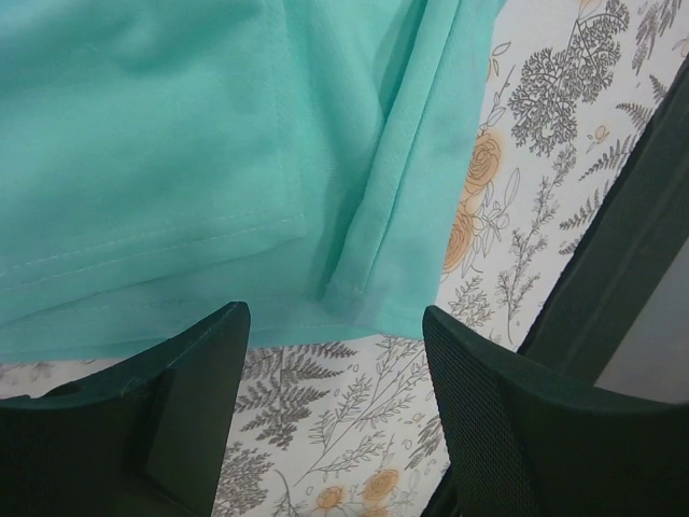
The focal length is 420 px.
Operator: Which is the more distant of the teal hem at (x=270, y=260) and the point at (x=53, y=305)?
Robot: The teal hem at (x=270, y=260)
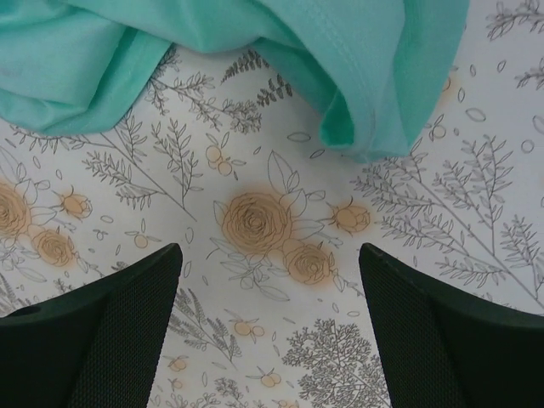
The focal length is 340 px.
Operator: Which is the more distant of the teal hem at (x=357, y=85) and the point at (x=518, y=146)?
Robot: The point at (x=518, y=146)
